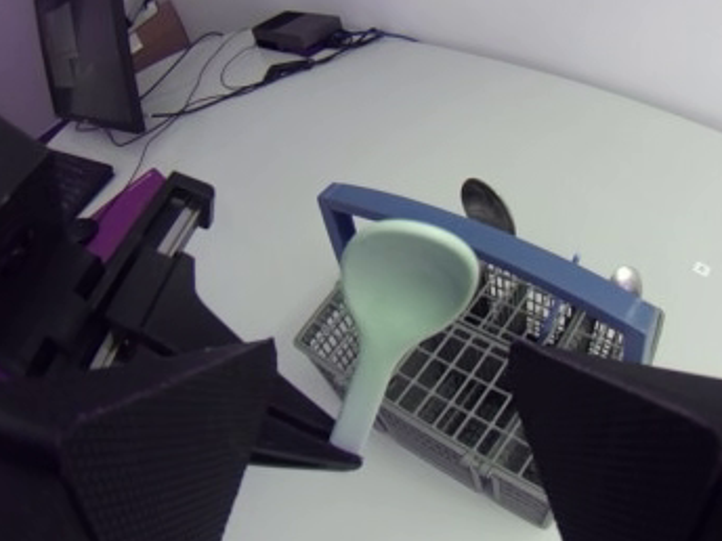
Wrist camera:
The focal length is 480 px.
Q: Give me the depth of pixel (282, 296). Answer in millimetres. Roughly is fine. Don't use digits.
A: five hundred thirty-nine millimetres
Q: Say which is nearer to the lens: pixel (248, 110) or pixel (336, 196).
A: pixel (336, 196)
Q: How far does pixel (508, 82) lie from the point of view of this shot, in millimetres? Roughly is fine. Don't use digits.
A: seven hundred thirteen millimetres
Q: is the basket at (479, 368) behind pixel (414, 481) depth-wise
A: no
Q: How much distance separates the camera from pixel (22, 76), in millimetres? Roughly is fine. Don't use digits.
A: two thousand eight hundred ninety-two millimetres
Q: I'm trying to figure out if pixel (158, 265) or the dark spoon at (485, 200) is closer to the camera. Which?
A: pixel (158, 265)
Q: Distance from the dark spoon at (485, 200) to the basket at (479, 368), in millimetres? Roughly is fine. Don't use digits.
A: one hundred six millimetres
